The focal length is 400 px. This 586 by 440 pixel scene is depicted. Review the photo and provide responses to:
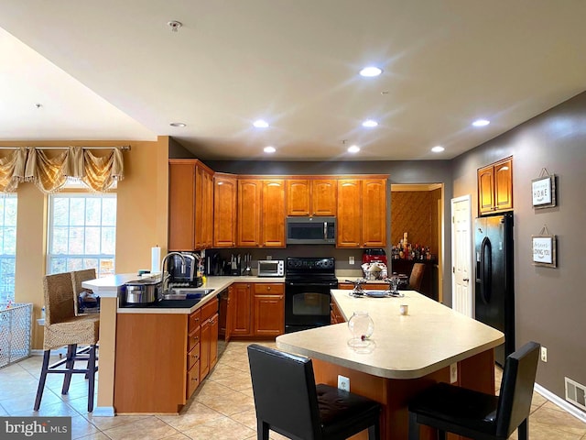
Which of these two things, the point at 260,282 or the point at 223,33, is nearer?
the point at 223,33

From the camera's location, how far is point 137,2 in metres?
2.00

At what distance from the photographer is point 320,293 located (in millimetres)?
5523

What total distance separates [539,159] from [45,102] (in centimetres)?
508

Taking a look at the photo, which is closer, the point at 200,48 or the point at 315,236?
the point at 200,48

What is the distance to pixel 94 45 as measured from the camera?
2457 mm

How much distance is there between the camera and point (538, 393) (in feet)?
12.4

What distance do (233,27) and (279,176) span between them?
3.73 m

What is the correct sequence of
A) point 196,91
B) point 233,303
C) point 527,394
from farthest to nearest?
point 233,303
point 196,91
point 527,394

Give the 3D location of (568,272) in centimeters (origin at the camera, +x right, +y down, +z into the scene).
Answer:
(235, 45, 338)

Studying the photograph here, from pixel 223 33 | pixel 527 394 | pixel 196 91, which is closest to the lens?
pixel 527 394

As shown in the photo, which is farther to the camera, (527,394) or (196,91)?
(196,91)

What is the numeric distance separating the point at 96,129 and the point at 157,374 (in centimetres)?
311

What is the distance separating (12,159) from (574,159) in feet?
20.3

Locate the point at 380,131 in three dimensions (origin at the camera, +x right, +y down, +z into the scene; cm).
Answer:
(99, -100, 447)

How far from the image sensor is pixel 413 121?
406 centimetres

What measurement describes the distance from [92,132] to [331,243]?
11.6 ft

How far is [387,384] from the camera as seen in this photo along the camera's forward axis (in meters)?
1.94

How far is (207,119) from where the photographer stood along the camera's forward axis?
13.3ft

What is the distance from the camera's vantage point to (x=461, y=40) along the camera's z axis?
2.36m

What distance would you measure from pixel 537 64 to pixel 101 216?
200 inches

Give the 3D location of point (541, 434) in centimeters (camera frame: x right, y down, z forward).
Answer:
(186, 161, 296)

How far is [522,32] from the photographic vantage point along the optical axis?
2273 millimetres
